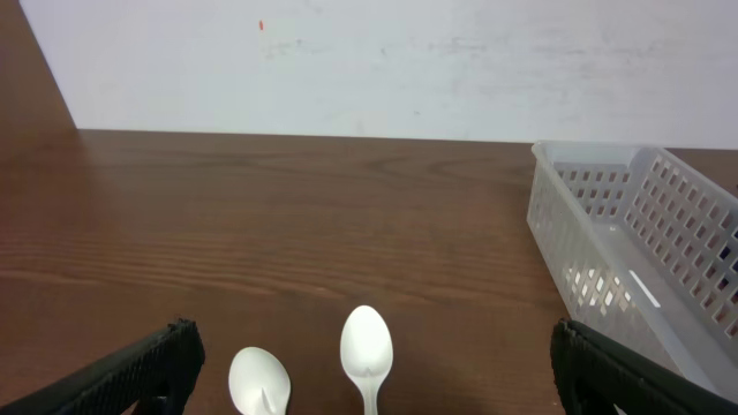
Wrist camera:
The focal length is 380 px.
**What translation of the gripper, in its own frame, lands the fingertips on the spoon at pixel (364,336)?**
Left 0.5 cm; down 13.1 cm; forward 13.2 cm

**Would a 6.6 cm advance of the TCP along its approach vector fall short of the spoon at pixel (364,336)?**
Yes

